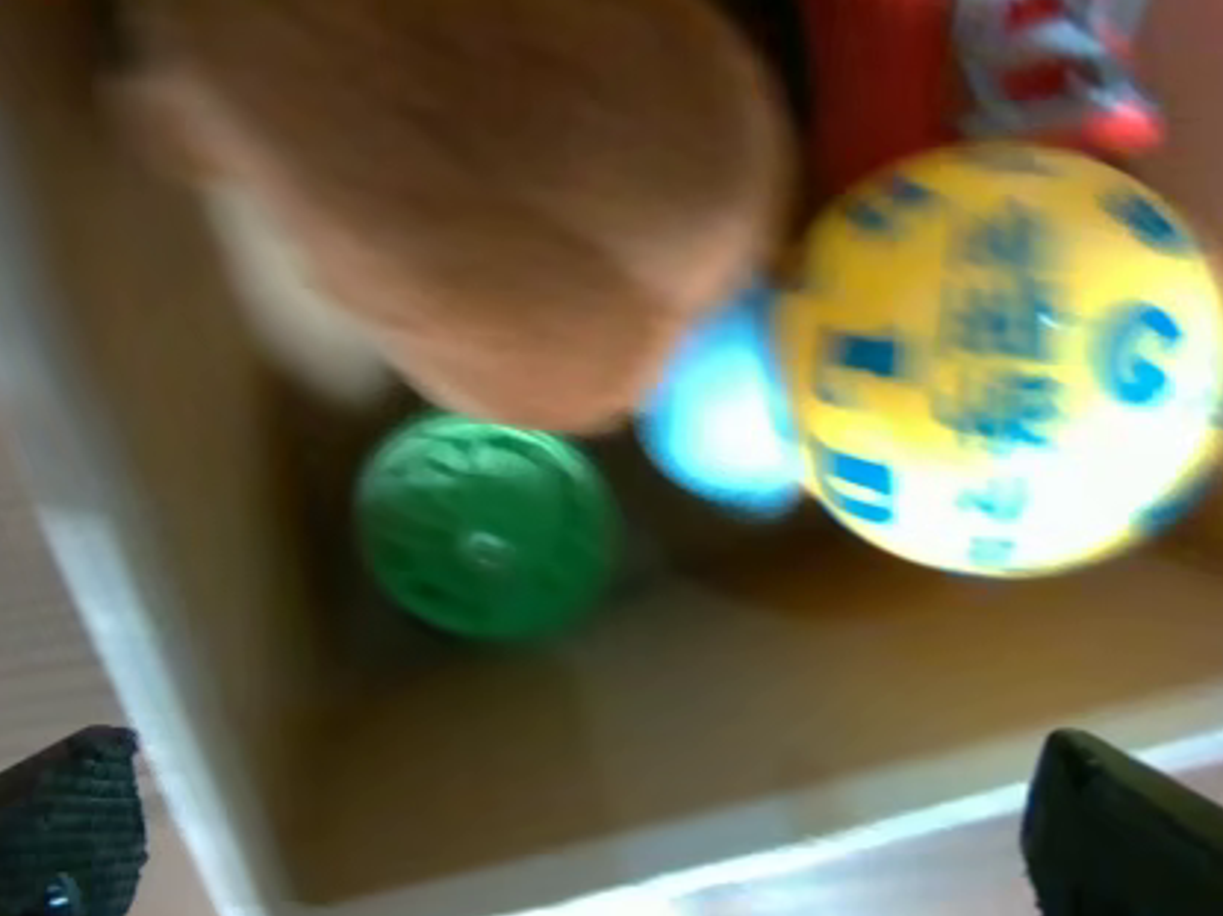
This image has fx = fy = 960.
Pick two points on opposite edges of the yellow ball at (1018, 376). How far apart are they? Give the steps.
Physical span: about 6.3 cm
Edge pixels: (969, 147), (1060, 571)
Span in pixels = sqrt((1060 - 969)^2 + (571 - 147)^2) = 434 px
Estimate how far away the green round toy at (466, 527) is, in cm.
20.2
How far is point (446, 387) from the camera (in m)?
0.148
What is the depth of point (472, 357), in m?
0.140
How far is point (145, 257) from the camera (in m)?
0.149
